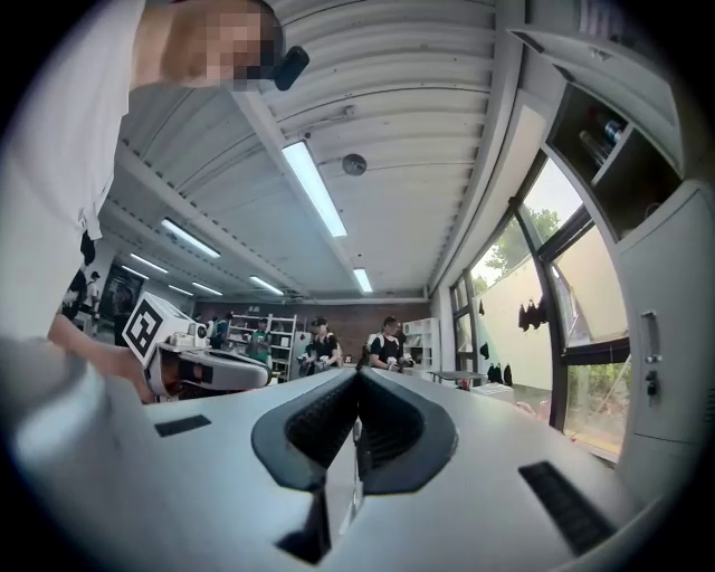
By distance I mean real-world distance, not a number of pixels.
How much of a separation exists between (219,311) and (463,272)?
6.866 meters

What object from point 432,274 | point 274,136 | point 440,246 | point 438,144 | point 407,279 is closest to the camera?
point 274,136

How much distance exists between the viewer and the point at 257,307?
4.940 meters

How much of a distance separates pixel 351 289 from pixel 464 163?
4064 millimetres

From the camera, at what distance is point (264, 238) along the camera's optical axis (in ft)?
9.107

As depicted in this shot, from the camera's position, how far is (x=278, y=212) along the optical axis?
2.202 metres

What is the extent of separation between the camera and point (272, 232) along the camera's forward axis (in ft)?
8.635

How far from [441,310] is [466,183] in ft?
8.959

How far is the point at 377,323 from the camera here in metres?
4.659

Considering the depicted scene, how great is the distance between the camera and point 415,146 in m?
1.288

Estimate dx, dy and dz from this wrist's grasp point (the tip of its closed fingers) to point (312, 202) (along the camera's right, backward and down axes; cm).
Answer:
(-46.3, -148.7, -88.7)

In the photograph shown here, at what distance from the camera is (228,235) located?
2600mm

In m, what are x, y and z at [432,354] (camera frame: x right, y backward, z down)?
(1.668, -3.458, 1.574)

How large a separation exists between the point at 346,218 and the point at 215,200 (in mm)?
1985

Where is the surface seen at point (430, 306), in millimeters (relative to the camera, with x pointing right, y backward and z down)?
(2010, -4481, 616)

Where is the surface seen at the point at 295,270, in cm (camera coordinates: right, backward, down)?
(-153.3, -397.1, -33.3)

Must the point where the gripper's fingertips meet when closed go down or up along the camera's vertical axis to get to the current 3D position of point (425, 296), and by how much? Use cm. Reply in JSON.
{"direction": "down", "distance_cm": 28.2}

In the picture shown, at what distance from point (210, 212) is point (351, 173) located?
2465mm

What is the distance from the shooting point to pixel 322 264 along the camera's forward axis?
11.872ft

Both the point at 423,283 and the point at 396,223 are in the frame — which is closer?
the point at 396,223

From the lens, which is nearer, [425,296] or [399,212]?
[399,212]

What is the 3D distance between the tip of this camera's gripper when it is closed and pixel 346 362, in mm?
4905

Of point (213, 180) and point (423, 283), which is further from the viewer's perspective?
point (423, 283)

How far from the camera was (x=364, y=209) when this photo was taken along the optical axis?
2122mm

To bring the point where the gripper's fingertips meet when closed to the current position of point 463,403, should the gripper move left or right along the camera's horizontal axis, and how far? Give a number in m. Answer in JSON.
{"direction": "right", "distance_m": 0.053}

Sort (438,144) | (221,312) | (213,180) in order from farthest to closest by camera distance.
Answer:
1. (221,312)
2. (213,180)
3. (438,144)

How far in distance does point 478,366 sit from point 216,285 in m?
6.775
